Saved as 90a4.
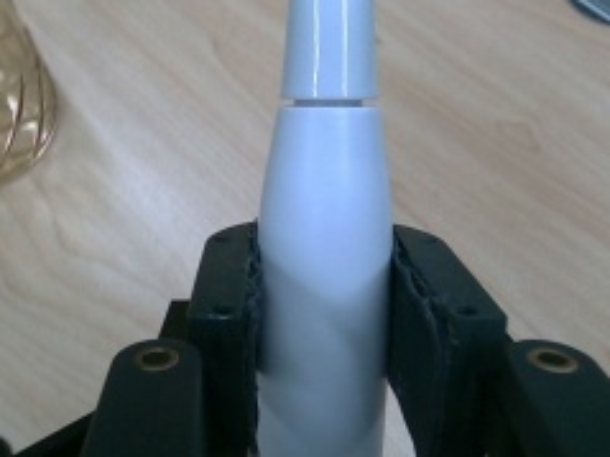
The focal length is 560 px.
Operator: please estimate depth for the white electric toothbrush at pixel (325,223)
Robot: 8.7 cm
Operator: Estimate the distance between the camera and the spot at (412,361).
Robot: 8.5 cm
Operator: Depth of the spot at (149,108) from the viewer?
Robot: 23.4 cm
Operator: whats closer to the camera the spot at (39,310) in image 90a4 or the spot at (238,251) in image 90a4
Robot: the spot at (238,251) in image 90a4
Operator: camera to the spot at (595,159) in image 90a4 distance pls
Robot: 24.7 cm
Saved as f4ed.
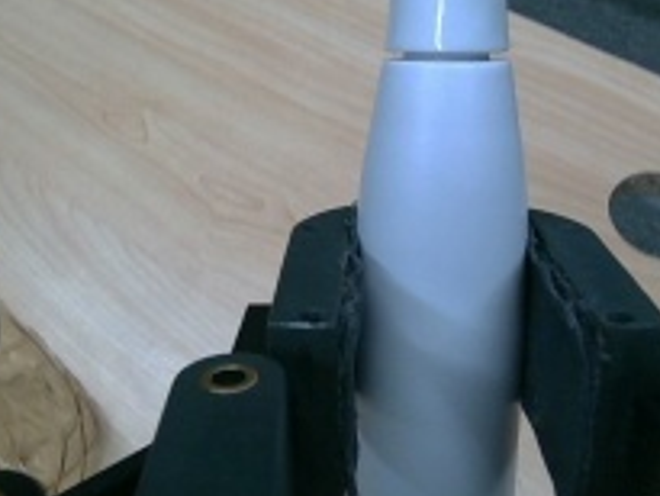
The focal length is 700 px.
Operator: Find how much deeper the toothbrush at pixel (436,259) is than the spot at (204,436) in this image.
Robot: 2.4 cm
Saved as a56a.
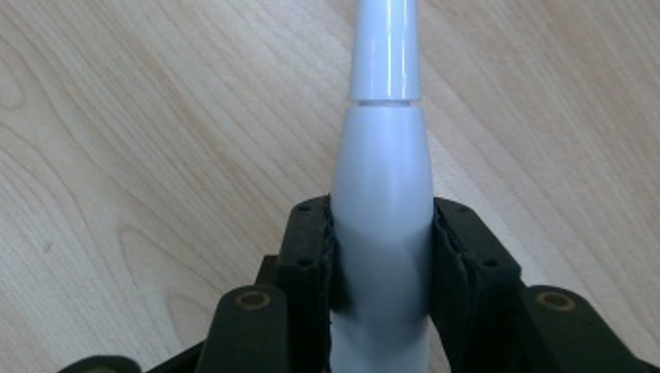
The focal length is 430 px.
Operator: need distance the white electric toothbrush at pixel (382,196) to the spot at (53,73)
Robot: 12.8 cm
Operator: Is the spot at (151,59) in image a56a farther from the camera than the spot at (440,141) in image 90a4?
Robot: no
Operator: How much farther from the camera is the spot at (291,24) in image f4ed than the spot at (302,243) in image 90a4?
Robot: 31.0 cm
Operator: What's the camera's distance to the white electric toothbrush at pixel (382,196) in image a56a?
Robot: 8.6 cm
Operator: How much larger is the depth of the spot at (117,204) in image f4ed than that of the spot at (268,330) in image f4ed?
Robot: 26.5 cm
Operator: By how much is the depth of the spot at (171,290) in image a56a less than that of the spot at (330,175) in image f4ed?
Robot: 19.6 cm
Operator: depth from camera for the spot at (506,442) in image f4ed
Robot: 9.6 cm
